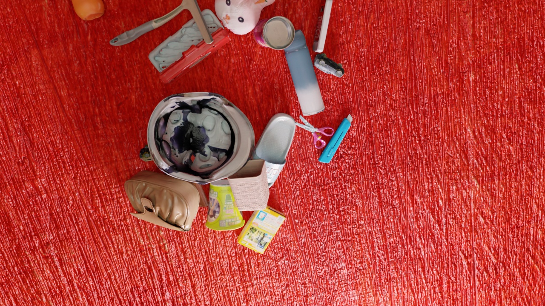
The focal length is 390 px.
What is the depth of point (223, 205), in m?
1.036
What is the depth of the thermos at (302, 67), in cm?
103.2
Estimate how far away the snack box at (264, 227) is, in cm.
116.7
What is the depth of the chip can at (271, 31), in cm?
92.1
